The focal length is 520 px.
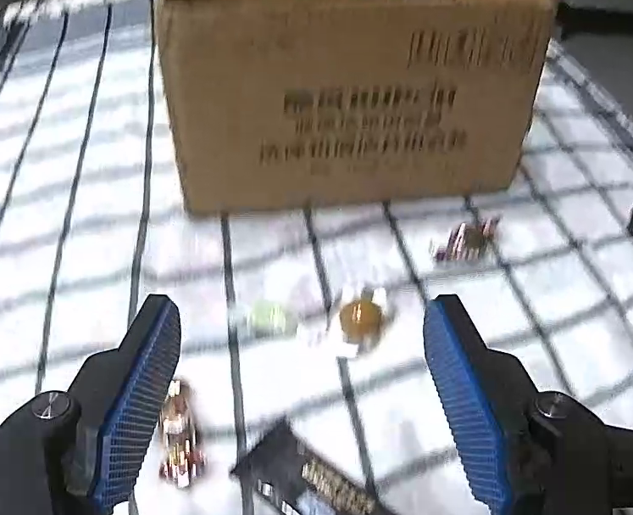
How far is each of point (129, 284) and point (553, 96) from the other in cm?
42.3

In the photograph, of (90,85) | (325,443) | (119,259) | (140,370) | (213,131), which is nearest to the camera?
(140,370)

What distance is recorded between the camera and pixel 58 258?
1.062 ft

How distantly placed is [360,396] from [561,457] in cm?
20.6

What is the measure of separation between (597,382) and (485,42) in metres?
0.208

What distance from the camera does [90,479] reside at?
0.230 ft

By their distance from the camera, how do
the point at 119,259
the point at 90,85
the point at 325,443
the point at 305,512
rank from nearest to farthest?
1. the point at 305,512
2. the point at 325,443
3. the point at 119,259
4. the point at 90,85

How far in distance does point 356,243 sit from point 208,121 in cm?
12.4

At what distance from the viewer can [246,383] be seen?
275 millimetres

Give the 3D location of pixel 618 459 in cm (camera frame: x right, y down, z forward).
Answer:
(5.0, 3.6, 7.2)

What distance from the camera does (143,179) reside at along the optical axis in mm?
376

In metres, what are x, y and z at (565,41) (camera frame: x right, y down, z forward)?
(1.200, -0.978, 2.115)

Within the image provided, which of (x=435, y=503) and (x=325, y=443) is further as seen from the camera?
(x=325, y=443)

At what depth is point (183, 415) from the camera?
0.802ft

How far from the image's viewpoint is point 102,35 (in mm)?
542

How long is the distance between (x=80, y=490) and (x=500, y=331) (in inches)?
10.63

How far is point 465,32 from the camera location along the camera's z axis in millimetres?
261

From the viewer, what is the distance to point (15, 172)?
378 mm

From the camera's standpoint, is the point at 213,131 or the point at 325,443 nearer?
the point at 325,443

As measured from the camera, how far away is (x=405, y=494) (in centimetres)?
23.6

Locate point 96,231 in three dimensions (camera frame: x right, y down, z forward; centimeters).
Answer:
(-15.3, -1.5, 34.1)

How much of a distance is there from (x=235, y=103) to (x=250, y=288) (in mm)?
110

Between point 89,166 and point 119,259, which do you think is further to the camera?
point 89,166
